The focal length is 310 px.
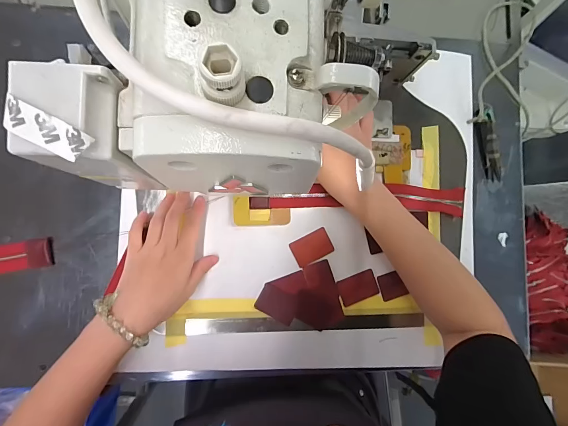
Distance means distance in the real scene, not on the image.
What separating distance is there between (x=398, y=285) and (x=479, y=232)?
14.3 centimetres

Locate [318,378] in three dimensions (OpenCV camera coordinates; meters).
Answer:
(0.054, 0.259, 0.488)

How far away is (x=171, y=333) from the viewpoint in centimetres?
38.4

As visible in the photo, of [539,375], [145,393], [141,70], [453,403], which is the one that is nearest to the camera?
[141,70]

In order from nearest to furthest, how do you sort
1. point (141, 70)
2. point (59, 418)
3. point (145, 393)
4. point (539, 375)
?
point (141, 70) < point (59, 418) < point (539, 375) < point (145, 393)

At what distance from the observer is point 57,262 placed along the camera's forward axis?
1.234ft

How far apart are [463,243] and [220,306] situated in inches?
13.33

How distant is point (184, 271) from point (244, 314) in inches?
4.00

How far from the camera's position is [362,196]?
35.7cm

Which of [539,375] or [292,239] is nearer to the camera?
[292,239]

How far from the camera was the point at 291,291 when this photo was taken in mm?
401

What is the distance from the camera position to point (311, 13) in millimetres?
157

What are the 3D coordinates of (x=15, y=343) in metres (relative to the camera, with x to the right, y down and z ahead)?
(-0.316, 0.154, 0.369)

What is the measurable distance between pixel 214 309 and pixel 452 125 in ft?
1.34

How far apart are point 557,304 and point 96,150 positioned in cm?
87.1

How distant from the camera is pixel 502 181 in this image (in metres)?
0.44

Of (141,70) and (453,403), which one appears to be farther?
(453,403)

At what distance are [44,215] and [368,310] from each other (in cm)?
41.9

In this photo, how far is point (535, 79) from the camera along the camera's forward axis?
0.58 metres

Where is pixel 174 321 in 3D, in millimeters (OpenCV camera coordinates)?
(-135, 134, 386)

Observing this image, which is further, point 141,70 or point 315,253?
point 315,253

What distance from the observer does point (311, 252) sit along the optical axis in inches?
15.99

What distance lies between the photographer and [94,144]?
153 mm
